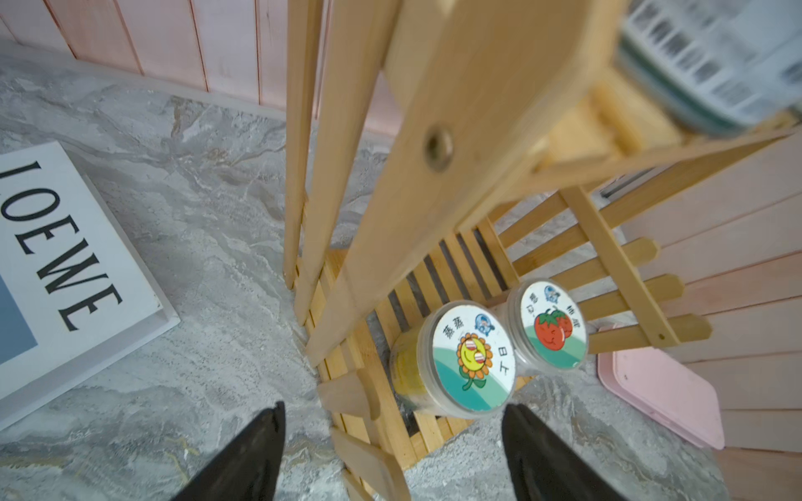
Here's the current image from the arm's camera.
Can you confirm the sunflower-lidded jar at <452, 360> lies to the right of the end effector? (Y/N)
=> Y
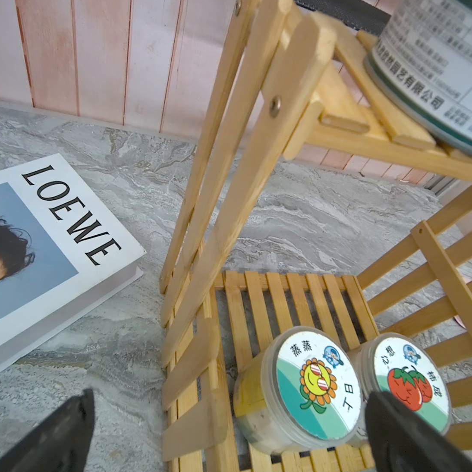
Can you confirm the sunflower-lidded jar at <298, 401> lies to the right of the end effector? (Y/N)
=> Y
